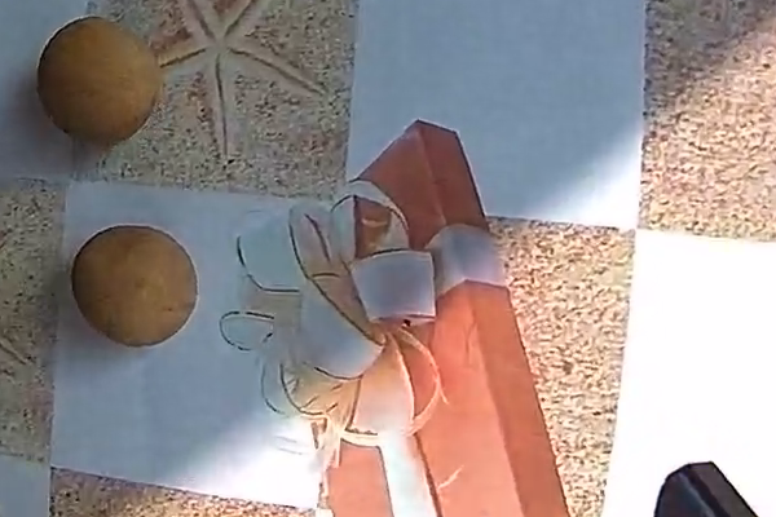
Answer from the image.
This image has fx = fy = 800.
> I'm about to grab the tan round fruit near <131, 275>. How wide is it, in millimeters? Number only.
25
